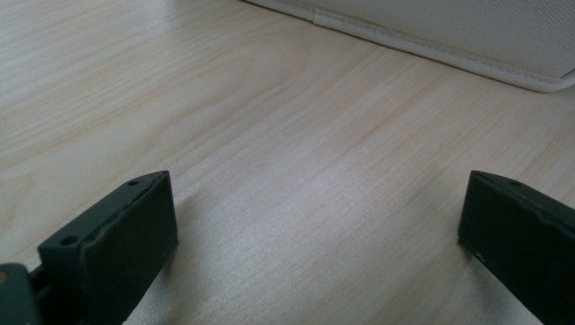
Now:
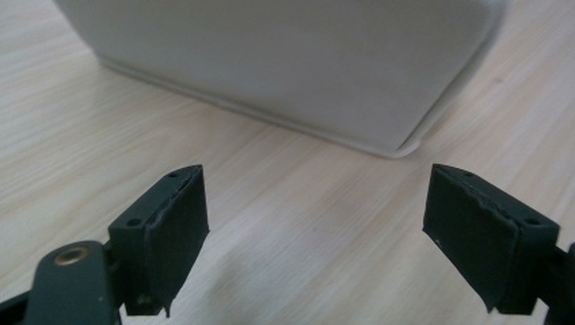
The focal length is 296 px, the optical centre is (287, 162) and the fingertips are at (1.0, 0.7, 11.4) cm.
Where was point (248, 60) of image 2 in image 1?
out of view
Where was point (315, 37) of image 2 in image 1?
out of view
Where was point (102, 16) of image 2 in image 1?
out of view
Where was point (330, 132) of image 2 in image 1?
[463, 53]
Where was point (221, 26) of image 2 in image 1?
out of view
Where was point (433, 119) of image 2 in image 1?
out of view
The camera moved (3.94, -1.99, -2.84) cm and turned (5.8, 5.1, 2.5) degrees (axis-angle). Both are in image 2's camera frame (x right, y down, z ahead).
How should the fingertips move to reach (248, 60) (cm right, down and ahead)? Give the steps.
In image 1: out of view, so can't triangulate
Depth by eye ~ 14.4 cm
Right of the camera = (x - centre x) * depth / focal length = (248 - 287) * 14.4 / 296 = -1.9 cm
Down from the camera = (y - centre y) * depth / focal length = (60 - 162) * 14.4 / 296 = -5.0 cm
Offset = (right, down, depth) - fingertips = (-1.9, -5.0, 14.4) - (1.0, 0.7, 11.4) = (-2.9, -5.7, 3.0) cm
Between the fingers? no
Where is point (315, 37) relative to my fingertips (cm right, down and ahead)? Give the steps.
In image 1: out of view, so can't triangulate
Depth by eye ~ 11.9 cm
Right of the camera = (x - centre x) * depth / focal length = (315 - 287) * 11.9 / 296 = 1.1 cm
Down from the camera = (y - centre y) * depth / focal length = (37 - 162) * 11.9 / 296 = -5.0 cm
Offset = (right, down, depth) - fingertips = (1.1, -5.0, 11.9) - (1.0, 0.7, 11.4) = (0.1, -5.7, 0.5) cm
Between the fingers? no
